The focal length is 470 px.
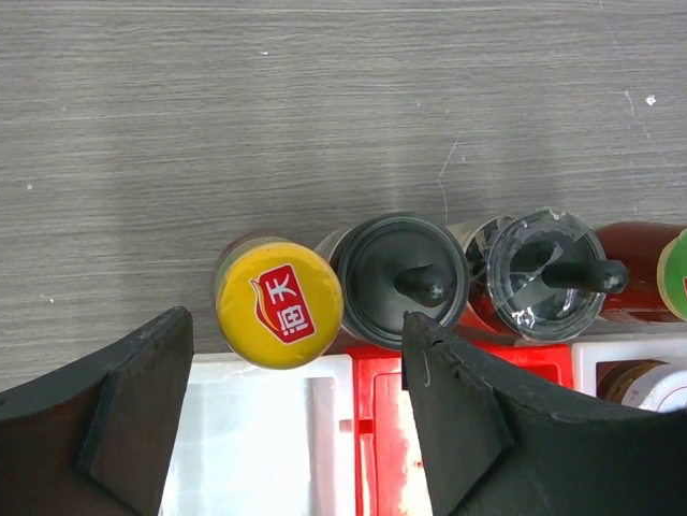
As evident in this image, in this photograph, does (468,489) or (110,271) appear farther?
(110,271)

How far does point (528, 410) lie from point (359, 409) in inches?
6.82

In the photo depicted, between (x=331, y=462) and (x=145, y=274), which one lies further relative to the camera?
(x=145, y=274)

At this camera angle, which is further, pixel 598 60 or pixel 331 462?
pixel 598 60

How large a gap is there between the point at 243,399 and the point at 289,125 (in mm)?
182

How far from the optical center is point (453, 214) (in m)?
0.329

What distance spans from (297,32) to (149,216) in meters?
0.157

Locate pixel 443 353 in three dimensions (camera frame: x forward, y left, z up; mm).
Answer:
(106, -22, -21)

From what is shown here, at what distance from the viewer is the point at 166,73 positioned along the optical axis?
0.954ft

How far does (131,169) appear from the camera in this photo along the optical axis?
0.937 feet

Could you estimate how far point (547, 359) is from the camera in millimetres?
255

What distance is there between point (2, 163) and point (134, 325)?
0.424ft

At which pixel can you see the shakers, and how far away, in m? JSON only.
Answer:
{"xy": [400, 282], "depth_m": 0.192}

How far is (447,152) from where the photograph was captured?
1.078ft

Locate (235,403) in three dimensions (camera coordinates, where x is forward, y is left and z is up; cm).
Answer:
(29.4, 7.0, -9.4)

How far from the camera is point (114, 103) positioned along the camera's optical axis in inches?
11.18

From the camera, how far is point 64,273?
276 millimetres

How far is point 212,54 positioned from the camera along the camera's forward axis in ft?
0.975
